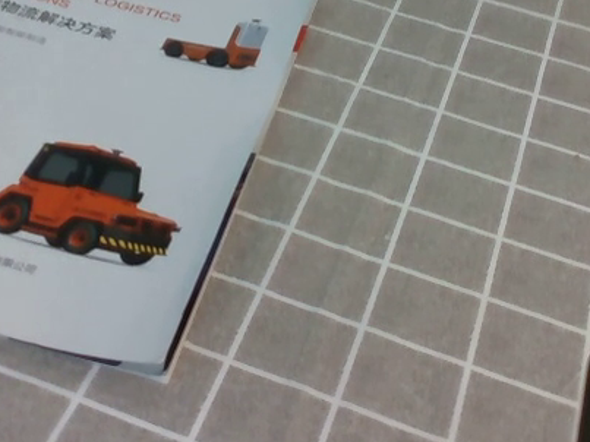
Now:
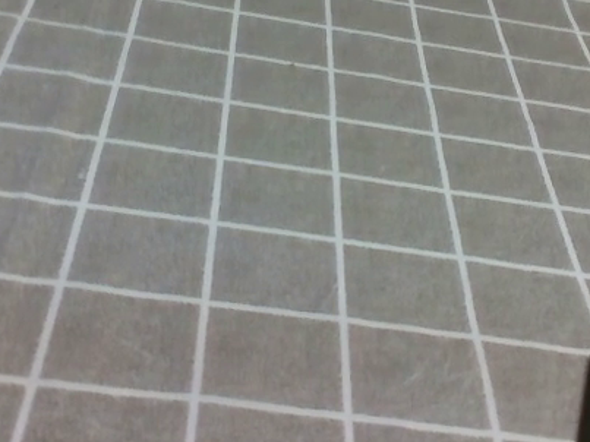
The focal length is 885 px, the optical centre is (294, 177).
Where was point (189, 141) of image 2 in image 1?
[476, 218]
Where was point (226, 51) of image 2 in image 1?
[519, 135]
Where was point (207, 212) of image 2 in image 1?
[481, 287]
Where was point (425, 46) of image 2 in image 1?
out of view
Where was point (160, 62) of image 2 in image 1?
[462, 139]
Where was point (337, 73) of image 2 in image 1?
out of view
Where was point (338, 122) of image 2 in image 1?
out of view
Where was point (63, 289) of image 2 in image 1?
[364, 332]
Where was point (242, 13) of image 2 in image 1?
[540, 98]
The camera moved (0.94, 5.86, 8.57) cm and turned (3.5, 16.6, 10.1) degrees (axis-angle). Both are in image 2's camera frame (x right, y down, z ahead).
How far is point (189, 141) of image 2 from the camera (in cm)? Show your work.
Match in image 1: (476, 218)
Lens distortion: small
With the camera's turn undone = (476, 218) rotated by (-3.5, -16.6, -10.1) degrees = (227, 262)
Shift in y = 262 - 141 = 121 px
Pixels from centre = 262 - 177 = 85 px
Depth = (focal length * move down - pixels from centre * move ahead) / shift = (885 * 5.86 - 85 * 8.57) / 121 = (5186.1 - 728.45) / 121 = 4457.65 / 121 = 36.8 cm
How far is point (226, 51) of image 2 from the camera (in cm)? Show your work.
Match in image 1: (519, 135)
Lens distortion: small
With the camera's turn undone = (519, 135) rotated by (-3.5, -16.6, -10.1) degrees = (253, 174)
Shift in y = 174 - 51 = 123 px
Pixels from centre = 174 - 177 = -3 px
Depth = (focal length * move down - pixels from centre * move ahead) / shift = (885 * 5.86 - (-3) * 8.57) / 123 = (5186.1 - (-25.71)) / 123 = 5211.81 / 123 = 42.4 cm
